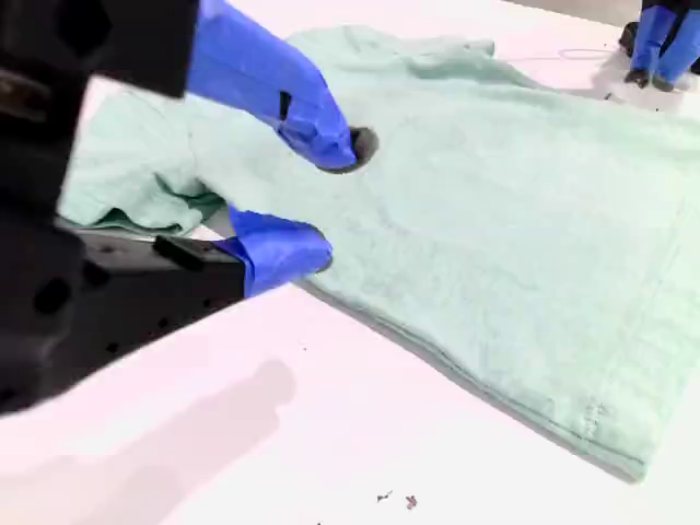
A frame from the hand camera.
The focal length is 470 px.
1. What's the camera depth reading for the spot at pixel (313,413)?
It's roughly 0.131 meters from the lens.
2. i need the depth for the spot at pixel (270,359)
About 0.144 meters.
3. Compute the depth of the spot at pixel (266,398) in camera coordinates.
It's roughly 0.134 meters from the lens.
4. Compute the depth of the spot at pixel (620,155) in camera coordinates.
Looks like 0.241 meters.
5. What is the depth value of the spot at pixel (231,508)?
0.112 meters from the camera.
